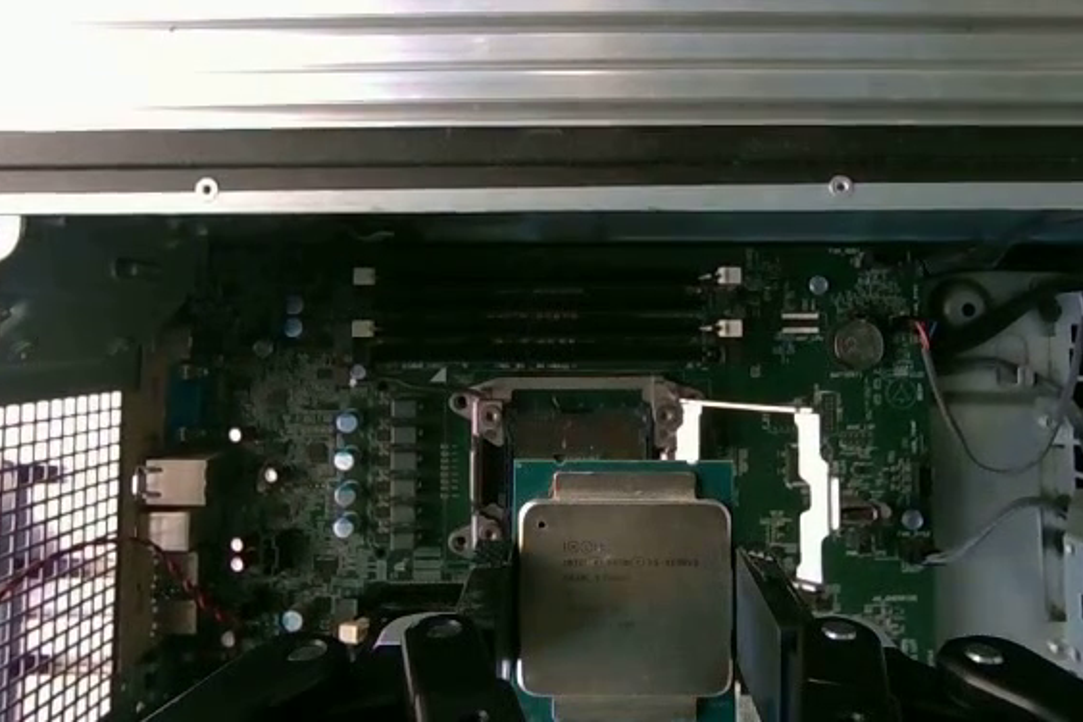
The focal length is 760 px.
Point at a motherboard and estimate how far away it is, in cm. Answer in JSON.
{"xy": [368, 393], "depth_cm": 30.8}
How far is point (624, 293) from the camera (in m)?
0.309
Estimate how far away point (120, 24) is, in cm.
34.3
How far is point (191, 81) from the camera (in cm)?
34.1
